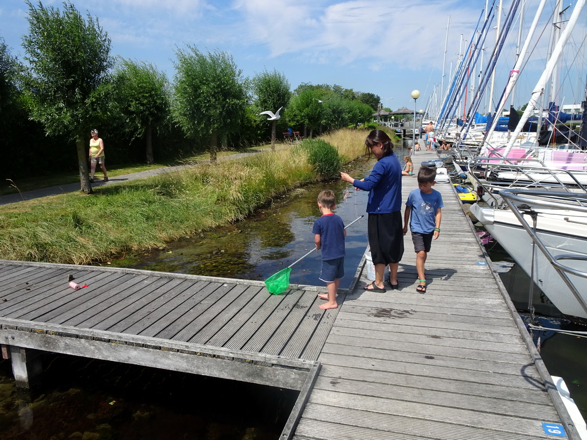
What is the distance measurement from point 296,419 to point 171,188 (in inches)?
414

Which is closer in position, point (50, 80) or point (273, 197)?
point (50, 80)

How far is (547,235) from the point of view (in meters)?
5.38

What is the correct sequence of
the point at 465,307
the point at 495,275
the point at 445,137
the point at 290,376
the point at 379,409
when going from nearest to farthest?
the point at 379,409
the point at 290,376
the point at 465,307
the point at 495,275
the point at 445,137

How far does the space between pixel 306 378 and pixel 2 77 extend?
39.5 ft

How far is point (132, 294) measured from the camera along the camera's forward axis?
517cm

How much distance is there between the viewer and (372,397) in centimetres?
302

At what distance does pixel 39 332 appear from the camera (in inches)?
168

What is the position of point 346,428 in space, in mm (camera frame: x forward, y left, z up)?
(2744, -350, -1378)

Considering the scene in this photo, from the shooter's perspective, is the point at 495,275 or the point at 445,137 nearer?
the point at 495,275

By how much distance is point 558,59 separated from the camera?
34.2 ft

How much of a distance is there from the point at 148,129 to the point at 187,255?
1415 cm

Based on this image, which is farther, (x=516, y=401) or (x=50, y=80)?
(x=50, y=80)

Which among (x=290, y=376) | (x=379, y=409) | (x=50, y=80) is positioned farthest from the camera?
(x=50, y=80)

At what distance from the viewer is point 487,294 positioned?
4773 millimetres

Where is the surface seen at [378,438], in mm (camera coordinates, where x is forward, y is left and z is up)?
(2641, -540, -1388)

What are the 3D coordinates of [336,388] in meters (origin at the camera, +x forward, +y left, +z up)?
(3.15, -0.33, -1.27)

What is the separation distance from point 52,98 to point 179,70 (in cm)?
745

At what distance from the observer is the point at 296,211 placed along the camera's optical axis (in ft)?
44.0

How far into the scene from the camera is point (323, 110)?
37.8 metres

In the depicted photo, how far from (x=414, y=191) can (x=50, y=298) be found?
462cm

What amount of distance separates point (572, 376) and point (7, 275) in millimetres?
7559

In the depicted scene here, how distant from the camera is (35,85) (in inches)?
412
